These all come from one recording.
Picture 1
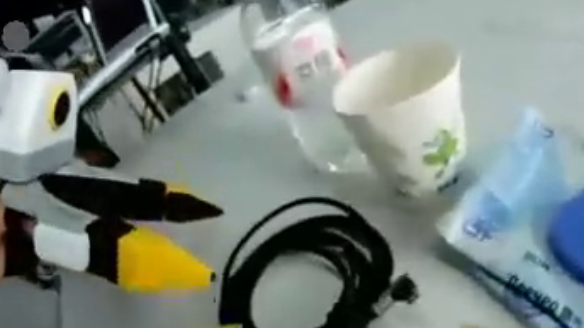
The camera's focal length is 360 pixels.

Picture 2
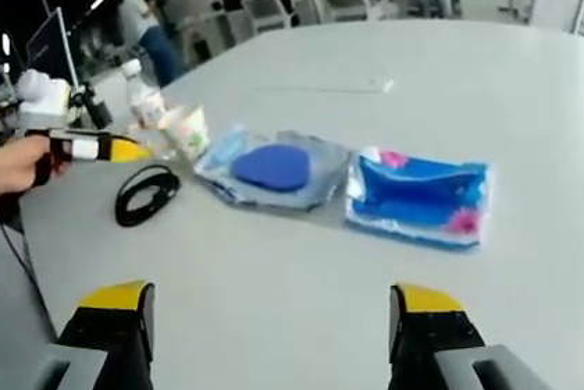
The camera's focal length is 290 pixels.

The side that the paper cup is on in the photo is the left.
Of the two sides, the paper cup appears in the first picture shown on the right.
